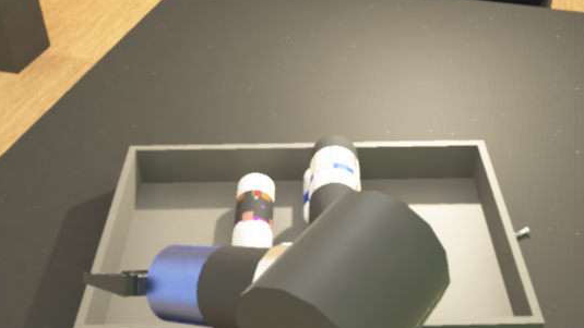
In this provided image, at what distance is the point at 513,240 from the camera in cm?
105.7

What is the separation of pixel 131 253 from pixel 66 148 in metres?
0.33

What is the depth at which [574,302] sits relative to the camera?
1058mm

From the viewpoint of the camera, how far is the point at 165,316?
26.16 inches

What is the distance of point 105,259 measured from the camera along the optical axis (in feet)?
3.49

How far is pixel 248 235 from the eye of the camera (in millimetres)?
1103

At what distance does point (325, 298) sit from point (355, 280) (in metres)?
0.03

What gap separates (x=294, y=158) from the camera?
4.151 ft

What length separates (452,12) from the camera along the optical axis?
180.8cm

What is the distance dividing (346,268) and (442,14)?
142.7 centimetres

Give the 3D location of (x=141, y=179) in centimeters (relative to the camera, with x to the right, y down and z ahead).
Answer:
(-26.0, 2.7, 129.5)

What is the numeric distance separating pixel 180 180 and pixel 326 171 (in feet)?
1.06

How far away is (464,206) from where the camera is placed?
4.029ft

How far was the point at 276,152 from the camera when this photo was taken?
125.7 centimetres

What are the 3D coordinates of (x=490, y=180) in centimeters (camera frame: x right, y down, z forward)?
(31.6, 2.6, 116.7)

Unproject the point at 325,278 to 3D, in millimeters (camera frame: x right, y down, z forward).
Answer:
(22, 73, 475)
